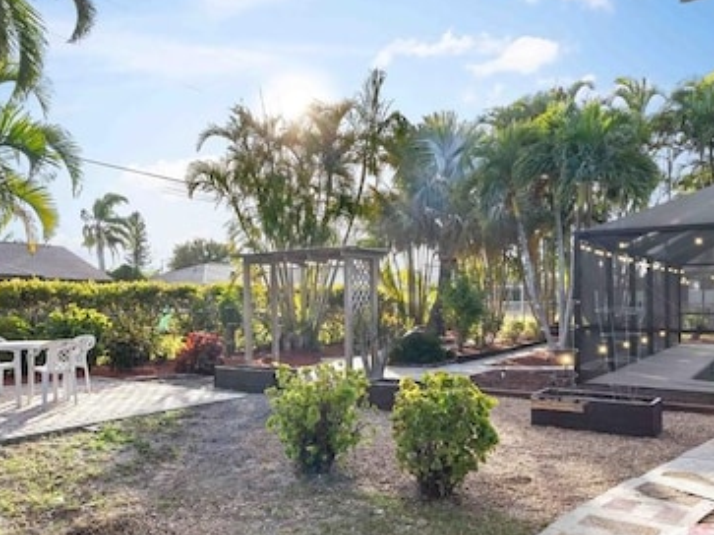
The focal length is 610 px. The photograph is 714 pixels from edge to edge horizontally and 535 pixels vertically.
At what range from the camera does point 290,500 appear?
421cm

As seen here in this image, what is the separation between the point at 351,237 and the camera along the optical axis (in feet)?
50.1

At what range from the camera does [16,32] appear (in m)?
7.41

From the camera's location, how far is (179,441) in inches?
230

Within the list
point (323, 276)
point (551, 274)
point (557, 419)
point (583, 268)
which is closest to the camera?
point (557, 419)

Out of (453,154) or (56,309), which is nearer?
(56,309)

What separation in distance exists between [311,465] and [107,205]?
43.5 m

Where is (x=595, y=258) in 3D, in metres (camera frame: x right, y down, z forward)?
(3.87, -0.11, 10.66)

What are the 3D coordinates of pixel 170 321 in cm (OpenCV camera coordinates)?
(-434, 125, 1374)

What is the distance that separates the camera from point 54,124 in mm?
8294

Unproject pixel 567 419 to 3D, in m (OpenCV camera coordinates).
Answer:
(2.21, 1.64, 6.73)

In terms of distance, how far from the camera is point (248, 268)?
1101cm

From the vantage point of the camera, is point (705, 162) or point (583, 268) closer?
point (583, 268)

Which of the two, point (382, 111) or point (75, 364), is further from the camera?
point (382, 111)

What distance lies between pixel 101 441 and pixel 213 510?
214 centimetres

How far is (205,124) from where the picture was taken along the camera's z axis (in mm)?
13761

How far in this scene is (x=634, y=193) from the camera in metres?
14.3

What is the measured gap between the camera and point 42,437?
18.5 feet

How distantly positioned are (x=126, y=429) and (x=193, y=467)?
4.67 feet

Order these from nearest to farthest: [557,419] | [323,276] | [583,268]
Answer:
[557,419]
[583,268]
[323,276]

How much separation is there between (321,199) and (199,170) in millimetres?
2839

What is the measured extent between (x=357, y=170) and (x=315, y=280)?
107 inches

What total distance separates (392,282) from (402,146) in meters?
5.23
